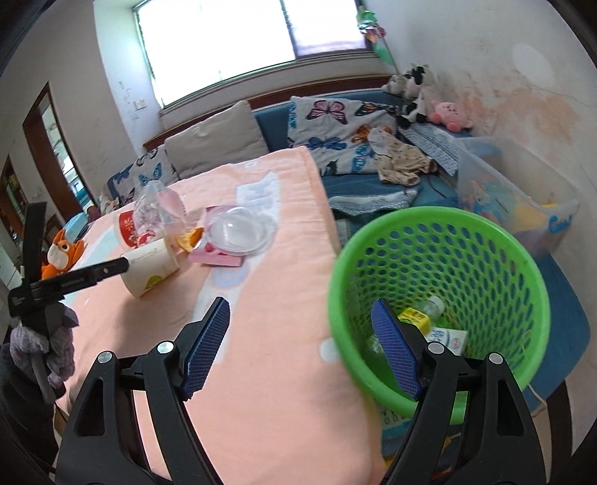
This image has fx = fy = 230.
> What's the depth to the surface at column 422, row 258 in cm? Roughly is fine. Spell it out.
Thirty-two centimetres.
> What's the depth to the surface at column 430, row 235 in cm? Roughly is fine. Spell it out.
Thirty centimetres.
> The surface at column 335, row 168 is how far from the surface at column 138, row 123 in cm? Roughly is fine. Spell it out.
One hundred sixty-six centimetres.
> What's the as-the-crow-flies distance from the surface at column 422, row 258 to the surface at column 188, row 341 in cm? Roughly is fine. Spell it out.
Thirty-four centimetres.
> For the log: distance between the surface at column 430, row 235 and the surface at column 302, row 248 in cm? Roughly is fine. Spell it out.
Nineteen centimetres.
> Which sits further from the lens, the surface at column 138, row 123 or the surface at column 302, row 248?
The surface at column 138, row 123.
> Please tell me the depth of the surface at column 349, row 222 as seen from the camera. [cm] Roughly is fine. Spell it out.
Seventy-eight centimetres.
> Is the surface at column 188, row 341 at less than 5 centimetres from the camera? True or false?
False.
